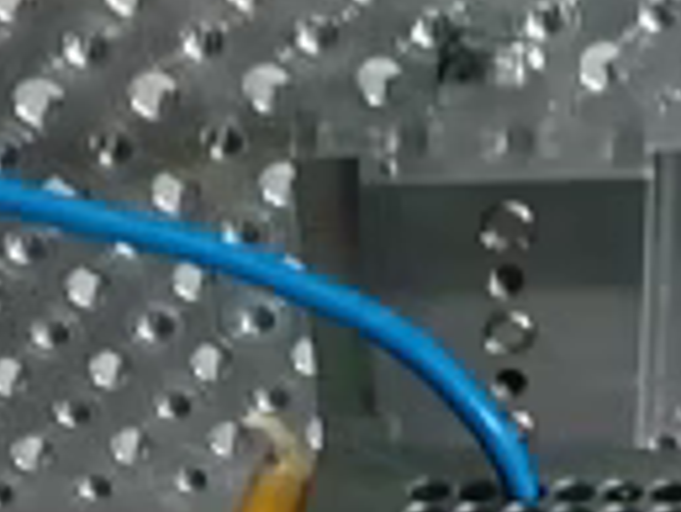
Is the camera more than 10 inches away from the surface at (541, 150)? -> No.
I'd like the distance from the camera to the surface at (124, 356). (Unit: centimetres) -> 32.3 centimetres.
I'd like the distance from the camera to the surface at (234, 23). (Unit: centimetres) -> 28.1 centimetres.
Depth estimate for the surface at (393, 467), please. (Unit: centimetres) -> 12.5 centimetres.
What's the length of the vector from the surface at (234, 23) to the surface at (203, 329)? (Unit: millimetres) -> 67 millimetres.
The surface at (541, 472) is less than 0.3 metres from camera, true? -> Yes.
